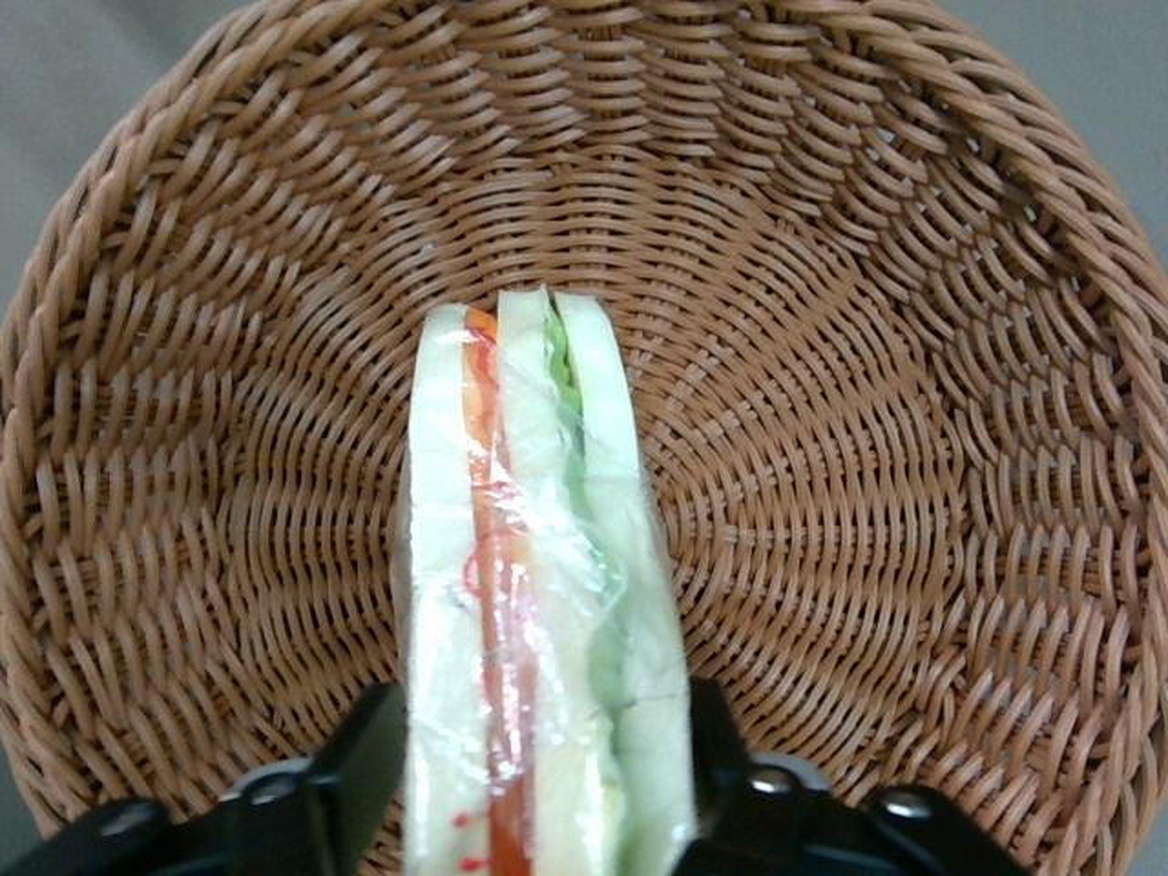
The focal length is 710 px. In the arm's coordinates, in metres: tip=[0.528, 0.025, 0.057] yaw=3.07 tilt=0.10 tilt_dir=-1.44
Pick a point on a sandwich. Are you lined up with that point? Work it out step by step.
Sandwich: pixel (541, 639)
Where the gripper would land: (537, 675)
Error right in the picture: about 0.005 m
Error up in the picture: about 0.020 m
Picture right, in the arm's axes = (cos(yaw), sin(yaw)) = (cos(3.07), sin(3.07)) = (-0.997, 0.072)
Picture up, in the arm's axes = (-sin(yaw), cos(yaw)) = (-0.072, -0.997)
Move = error right * picture right + error up * picture up = 0.005 * (-0.997, 0.072) + 0.020 * (-0.072, -0.997) = (-0.006, -0.020) m
New position = tip + move = (0.528, 0.025) + (-0.006, -0.020) = (0.522, 0.005) m
Length of the move = sqrt((-0.006)^2 + (-0.020)^2) = 0.021 m
Lined up (within 0.02 m)? 0.021 >= 0.02, so no
